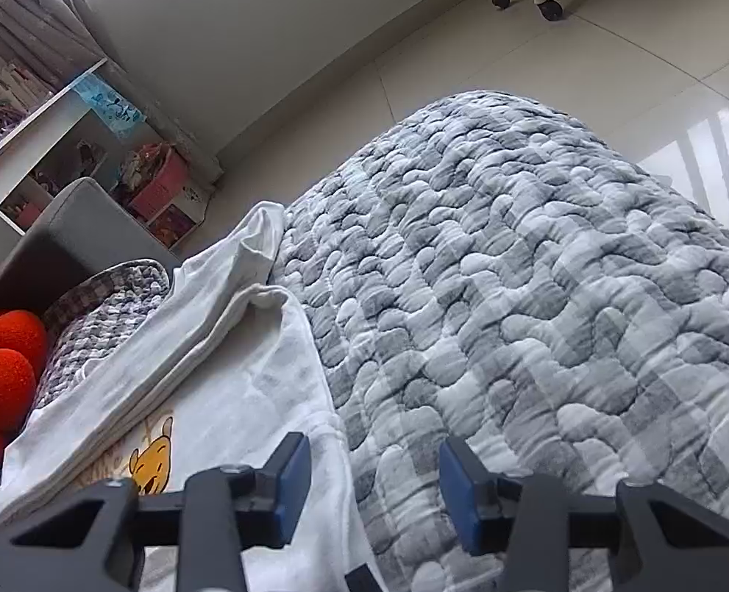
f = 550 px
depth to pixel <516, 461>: 165 mm.
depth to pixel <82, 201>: 791 mm.
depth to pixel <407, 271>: 268 mm.
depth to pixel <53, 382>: 622 mm.
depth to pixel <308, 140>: 1849 mm.
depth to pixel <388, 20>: 1941 mm.
